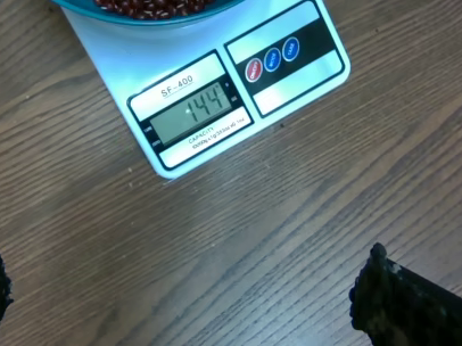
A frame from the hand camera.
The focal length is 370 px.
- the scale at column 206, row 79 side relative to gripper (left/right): Right.
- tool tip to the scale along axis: 164 mm.
